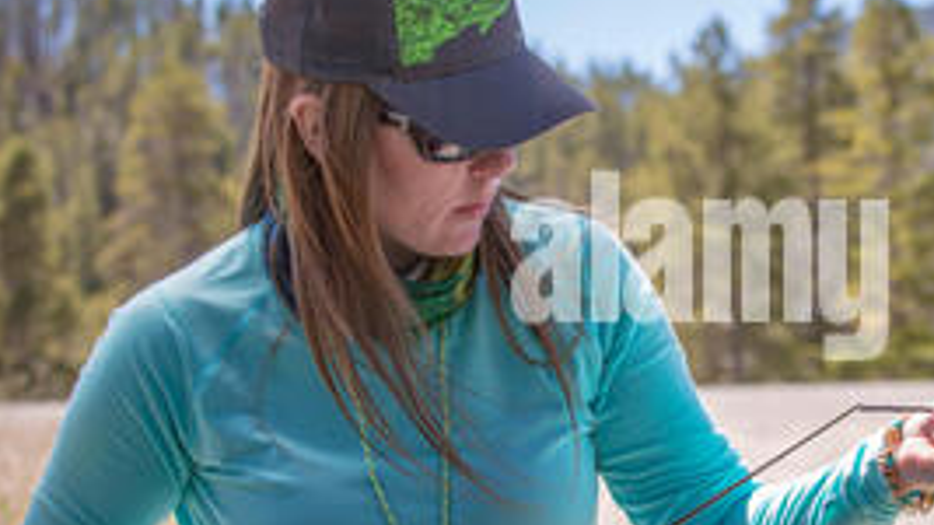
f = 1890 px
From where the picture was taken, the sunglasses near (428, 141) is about 150.9 centimetres away.
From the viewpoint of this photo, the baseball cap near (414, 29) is 148.0 centimetres away.
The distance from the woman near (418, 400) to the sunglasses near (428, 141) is 21.1 centimetres.
